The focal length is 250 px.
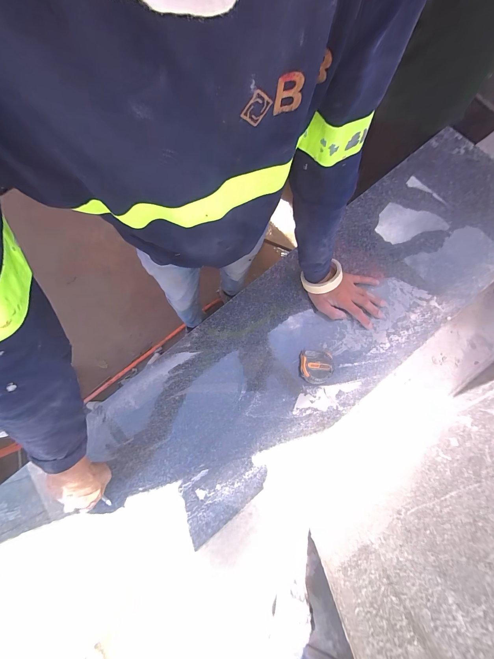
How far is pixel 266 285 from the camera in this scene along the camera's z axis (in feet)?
2.111

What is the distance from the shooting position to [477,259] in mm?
660

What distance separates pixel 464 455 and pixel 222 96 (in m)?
0.585

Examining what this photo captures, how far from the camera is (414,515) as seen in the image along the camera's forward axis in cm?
38.7

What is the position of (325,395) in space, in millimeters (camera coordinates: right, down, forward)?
(178, 151, 581)

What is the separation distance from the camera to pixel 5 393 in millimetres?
262

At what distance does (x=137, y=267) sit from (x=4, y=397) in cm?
140.9

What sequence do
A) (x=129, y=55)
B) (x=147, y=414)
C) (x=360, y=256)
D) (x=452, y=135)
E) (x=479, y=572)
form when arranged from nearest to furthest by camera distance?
(x=129, y=55) < (x=479, y=572) < (x=147, y=414) < (x=360, y=256) < (x=452, y=135)

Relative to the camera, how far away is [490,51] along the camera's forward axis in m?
0.562

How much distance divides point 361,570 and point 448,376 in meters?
0.461

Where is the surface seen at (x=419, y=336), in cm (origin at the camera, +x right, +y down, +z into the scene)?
(41.0, 1.5, 60.4)

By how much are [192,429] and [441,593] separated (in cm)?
45.5

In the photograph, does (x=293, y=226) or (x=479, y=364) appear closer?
(x=479, y=364)

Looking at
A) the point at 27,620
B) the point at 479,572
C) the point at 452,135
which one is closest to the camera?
the point at 479,572

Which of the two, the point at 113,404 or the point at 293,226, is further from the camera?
the point at 293,226

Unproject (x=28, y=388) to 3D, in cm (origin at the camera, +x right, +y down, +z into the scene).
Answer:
(-23.9, 6.5, 27.9)

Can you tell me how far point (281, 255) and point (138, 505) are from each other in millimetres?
1385

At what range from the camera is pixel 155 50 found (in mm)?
138

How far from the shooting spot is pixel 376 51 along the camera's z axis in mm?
215

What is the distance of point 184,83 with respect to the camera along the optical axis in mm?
160

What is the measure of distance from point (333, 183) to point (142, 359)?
133.3cm

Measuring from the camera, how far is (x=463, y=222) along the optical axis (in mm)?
671

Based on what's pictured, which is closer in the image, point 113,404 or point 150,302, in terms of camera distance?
point 113,404
